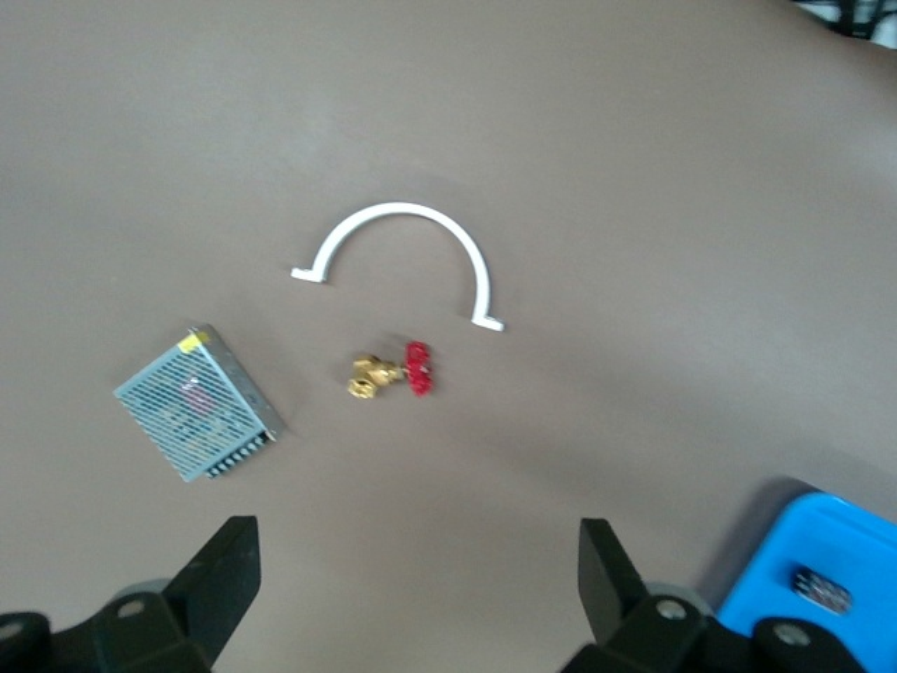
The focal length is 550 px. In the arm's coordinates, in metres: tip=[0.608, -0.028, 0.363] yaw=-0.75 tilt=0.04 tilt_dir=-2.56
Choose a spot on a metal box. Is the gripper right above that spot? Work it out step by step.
Metal box: pixel (194, 400)
Where the gripper would land: (446, 356)
Gap right in the image: about -0.237 m
Gap up in the image: about -0.033 m
Image right, in the arm's axes = (cos(yaw), sin(yaw)) = (cos(-0.75), sin(-0.75)) = (0.732, -0.682)
Image up, in the arm's axes = (-sin(yaw), cos(yaw)) = (0.682, 0.732)
Move = gap right * image right + gap up * image up = -0.237 * (0.732, -0.682) + (-0.033) * (0.682, 0.732) = (-0.196, 0.137) m
Goal = tip + move = (0.608, -0.028) + (-0.196, 0.137) = (0.412, 0.109) m
Length of the move = sqrt((-0.196)^2 + 0.137^2) = 0.239 m
Lined up (within 0.02 m)? 0.239 >= 0.02, so no
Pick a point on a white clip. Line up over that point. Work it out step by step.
White clip: pixel (316, 274)
Where the gripper would land: (446, 356)
Gap right in the image: about -0.118 m
Gap up in the image: about 0.083 m
Image right, in the arm's axes = (cos(yaw), sin(yaw)) = (cos(-0.75), sin(-0.75)) = (0.732, -0.682)
Image up, in the arm's axes = (-sin(yaw), cos(yaw)) = (0.682, 0.732)
Move = gap right * image right + gap up * image up = -0.118 * (0.732, -0.682) + 0.083 * (0.682, 0.732) = (-0.030, 0.141) m
Goal = tip + move = (0.608, -0.028) + (-0.030, 0.141) = (0.578, 0.113) m
Length of the move = sqrt((-0.030)^2 + 0.141^2) = 0.144 m
Lined up before the move (within 0.02 m)? 0.144 >= 0.02, so no
